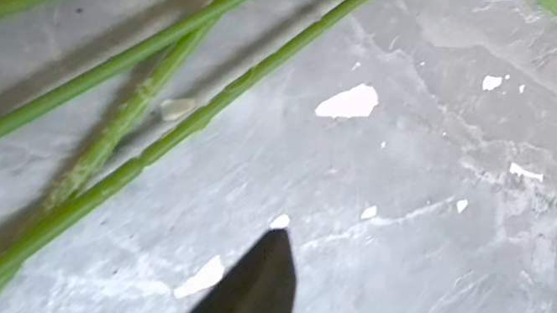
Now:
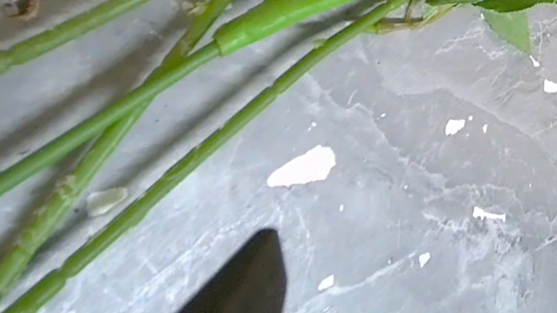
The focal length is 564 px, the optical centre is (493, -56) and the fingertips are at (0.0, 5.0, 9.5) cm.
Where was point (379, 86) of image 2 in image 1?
[418, 35]
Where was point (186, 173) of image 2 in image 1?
[242, 91]
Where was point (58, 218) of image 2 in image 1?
[137, 115]
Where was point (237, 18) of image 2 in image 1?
out of view
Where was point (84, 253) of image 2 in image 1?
[156, 147]
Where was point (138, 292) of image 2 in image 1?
[202, 193]
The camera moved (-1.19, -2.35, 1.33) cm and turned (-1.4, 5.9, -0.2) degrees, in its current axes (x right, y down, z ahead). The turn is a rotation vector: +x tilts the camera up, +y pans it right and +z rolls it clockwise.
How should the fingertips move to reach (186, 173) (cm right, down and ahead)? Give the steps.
Same point in image 1: (242, 91)
Lens distortion: small
Corrected for the turn = (242, 91) rotated by (1.4, -5.9, 0.2) degrees = (170, 83)
Disparity in y = 83 - 173 = -90 px
Pixels from centre = 83 - (-56) = 139 px
Depth = (focal length * move down - pixels from centre * move ahead) / disparity = (564 * (-2.35) - 139 * 1.33) / (-90) = (-1325.4 - 184.87) / (-90) = -1510.27 / (-90) = 16.8 cm
Right of the camera: about -9.1 cm
Down from the camera: about 6.4 cm
From the fingertips = (right, down, depth) - fingertips = (-9.1, 6.4, 16.8) - (0.0, 5.0, 9.5) = (-9.1, 1.4, 7.3) cm
Between the fingers? no
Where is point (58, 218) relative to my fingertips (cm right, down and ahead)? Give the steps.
Same point in image 1: (137, 115)
Lens distortion: small
Corrected for the turn = (137, 115) rotated by (1.4, -5.9, 0.2) degrees = (52, 111)
Disparity in y = 111 - 218 = -107 px
Pixels from centre = 111 - (-56) = 167 px
Depth = (focal length * move down - pixels from centre * move ahead) / disparity = (564 * (-2.35) - 167 * 1.33) / (-107) = (-1325.4 - 222.11) / (-107) = -1547.51 / (-107) = 14.5 cm
Right of the camera: about -11.2 cm
Down from the camera: about 6.6 cm
From the fingertips = (right, down, depth) - fingertips = (-11.2, 6.6, 14.5) - (0.0, 5.0, 9.5) = (-11.2, 1.6, 5.0) cm
Between the fingers? no
